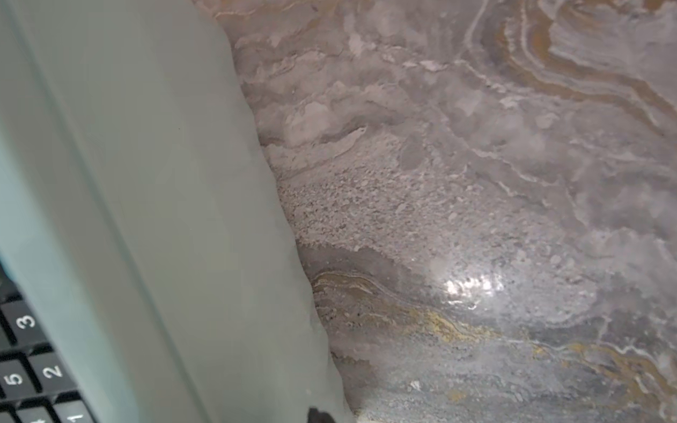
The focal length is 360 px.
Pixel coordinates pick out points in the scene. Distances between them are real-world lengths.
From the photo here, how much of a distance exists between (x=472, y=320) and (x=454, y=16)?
0.13 metres

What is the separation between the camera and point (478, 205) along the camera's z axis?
182 millimetres

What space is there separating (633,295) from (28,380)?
0.26 meters

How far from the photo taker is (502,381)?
0.697ft

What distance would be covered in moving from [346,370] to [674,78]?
0.19 m

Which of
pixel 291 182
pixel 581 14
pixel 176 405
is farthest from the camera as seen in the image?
pixel 291 182

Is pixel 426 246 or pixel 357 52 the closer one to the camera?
pixel 357 52

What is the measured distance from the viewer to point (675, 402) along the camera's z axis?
0.20 m

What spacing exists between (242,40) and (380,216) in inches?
4.07

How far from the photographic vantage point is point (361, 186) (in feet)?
0.60

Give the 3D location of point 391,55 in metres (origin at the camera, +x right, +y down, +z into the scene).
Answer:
(0.020, -0.061, 0.164)

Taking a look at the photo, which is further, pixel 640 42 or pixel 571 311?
pixel 571 311

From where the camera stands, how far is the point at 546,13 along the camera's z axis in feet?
0.51

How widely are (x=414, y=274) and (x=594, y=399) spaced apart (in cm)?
10.3

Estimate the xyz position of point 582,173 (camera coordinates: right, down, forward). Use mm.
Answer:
(95, -14, 174)

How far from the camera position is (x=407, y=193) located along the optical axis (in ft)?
0.60

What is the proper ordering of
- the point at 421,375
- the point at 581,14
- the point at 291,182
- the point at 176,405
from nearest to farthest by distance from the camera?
1. the point at 176,405
2. the point at 581,14
3. the point at 291,182
4. the point at 421,375

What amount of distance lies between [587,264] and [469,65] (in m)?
0.10

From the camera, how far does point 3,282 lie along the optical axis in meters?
0.11

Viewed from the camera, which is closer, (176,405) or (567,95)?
(176,405)

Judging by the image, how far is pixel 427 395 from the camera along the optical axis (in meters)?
0.22

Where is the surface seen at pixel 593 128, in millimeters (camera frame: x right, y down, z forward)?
(94, -29, 168)

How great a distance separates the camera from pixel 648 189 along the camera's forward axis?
6.83 inches
